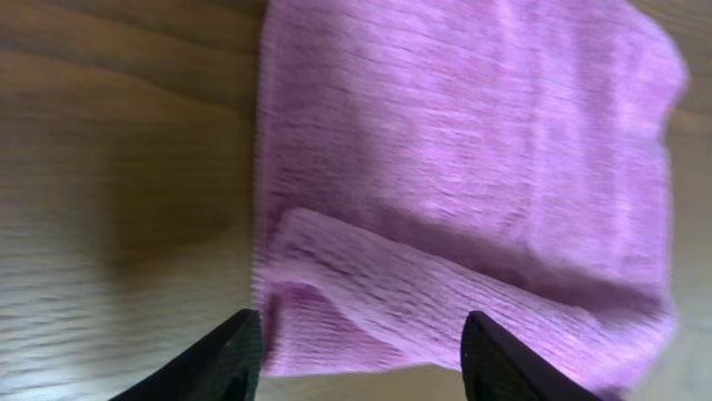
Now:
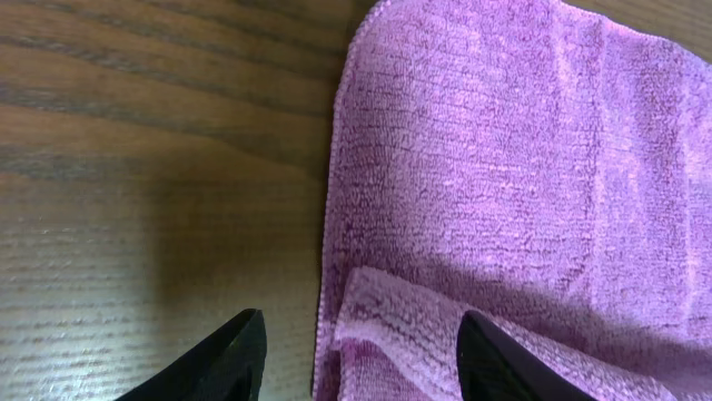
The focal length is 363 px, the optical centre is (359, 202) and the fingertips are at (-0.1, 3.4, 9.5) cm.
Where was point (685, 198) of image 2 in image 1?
[616, 145]
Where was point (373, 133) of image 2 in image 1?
[306, 71]
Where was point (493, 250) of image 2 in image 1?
[435, 194]
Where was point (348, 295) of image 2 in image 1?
[281, 238]
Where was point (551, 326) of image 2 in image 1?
[491, 266]
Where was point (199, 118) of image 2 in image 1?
[113, 52]
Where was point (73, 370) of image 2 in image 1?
out of view
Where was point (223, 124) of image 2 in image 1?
[140, 58]
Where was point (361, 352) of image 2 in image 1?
[300, 295]
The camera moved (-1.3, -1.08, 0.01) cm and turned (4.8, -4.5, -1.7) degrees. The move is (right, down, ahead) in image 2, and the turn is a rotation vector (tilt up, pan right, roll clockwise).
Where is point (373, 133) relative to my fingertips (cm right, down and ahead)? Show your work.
In image 1: (306, 71)
Lens distortion: small
With the camera's turn undone = (306, 71) rotated by (-4.8, 4.5, 1.7) degrees = (339, 104)
Disparity in x = 339 - 373 = -34 px
Pixels from centre = 339 - 359 = -20 px
Depth = (focal length * move right - pixels from centre * move ahead) / disparity = (363 * (-1.3) - (-20) * 0.01) / (-34) = (-471.9 - (-0.2)) / (-34) = -471.7 / (-34) = 13.9 cm
Right of the camera = (x - centre x) * depth / focal length = (373 - 359) * 13.9 / 363 = 0.5 cm
Down from the camera = (y - centre y) * depth / focal length = (133 - 202) * 13.9 / 363 = -2.6 cm
Offset = (right, down, depth) - fingertips = (0.5, -2.6, 13.9) - (-0.1, 3.4, 9.5) = (0.6, -6.0, 4.4) cm
Between the fingers? no
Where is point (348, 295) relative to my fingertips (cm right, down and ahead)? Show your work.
In image 1: (281, 238)
Lens distortion: small
With the camera's turn undone = (281, 238) rotated by (-4.8, 4.5, 1.7) degrees = (308, 266)
Disparity in x = 308 - 348 = -40 px
Pixels from centre = 308 - 359 = -51 px
Depth = (focal length * move right - pixels from centre * move ahead) / disparity = (363 * (-1.3) - (-51) * 0.01) / (-40) = (-471.9 - (-0.51)) / (-40) = -471.39 / (-40) = 11.8 cm
Right of the camera = (x - centre x) * depth / focal length = (348 - 359) * 11.8 / 363 = -0.4 cm
Down from the camera = (y - centre y) * depth / focal length = (295 - 202) * 11.8 / 363 = 3.0 cm
Offset = (right, down, depth) - fingertips = (-0.4, 3.0, 11.8) - (-0.1, 3.4, 9.5) = (-0.3, -0.4, 2.3) cm
Between the fingers? no
